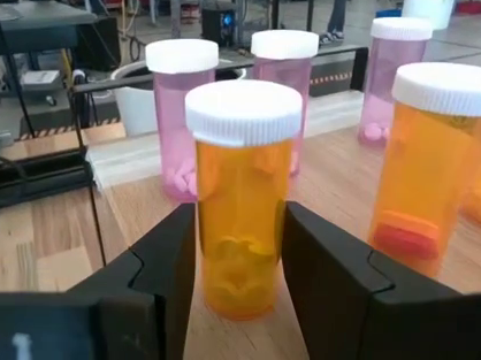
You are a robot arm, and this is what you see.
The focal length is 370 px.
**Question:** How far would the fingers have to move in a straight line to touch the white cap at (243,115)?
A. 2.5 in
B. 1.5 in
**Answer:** B

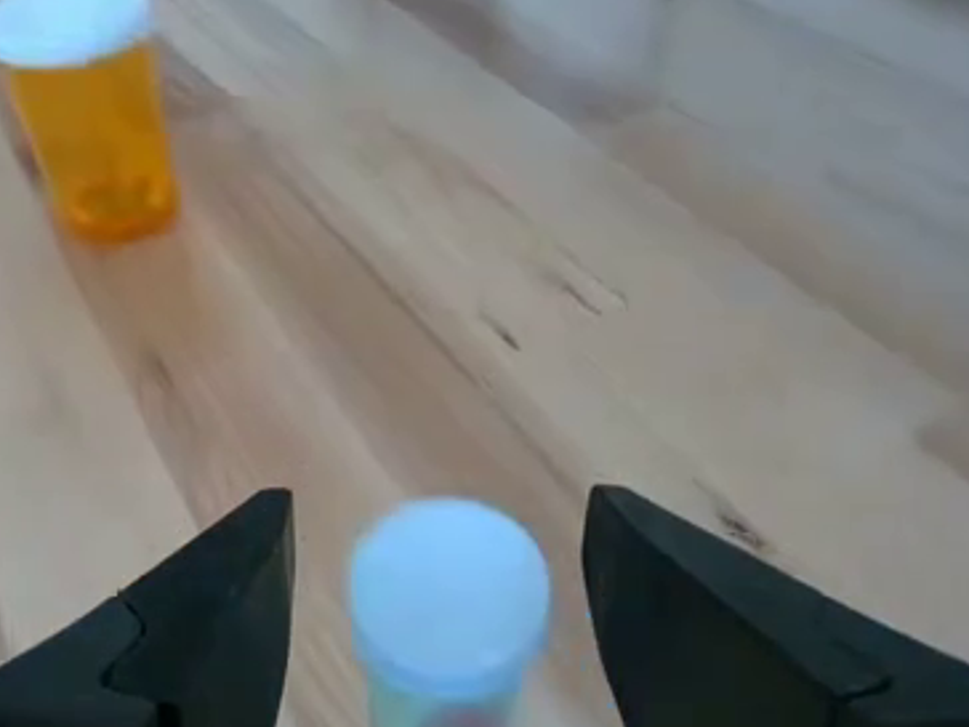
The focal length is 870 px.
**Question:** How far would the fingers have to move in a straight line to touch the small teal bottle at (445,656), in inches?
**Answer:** 0.6 in

